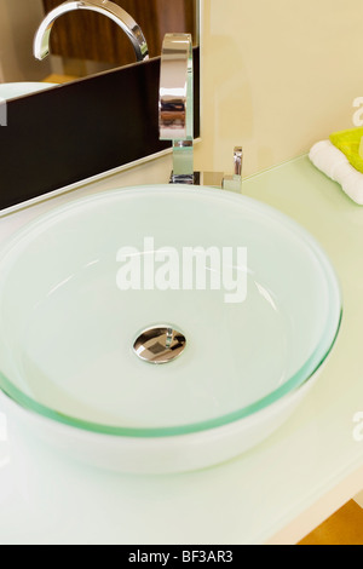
Comparing the real dimensions of the faucet base and the sink drain stopper, the bigger is the faucet base.
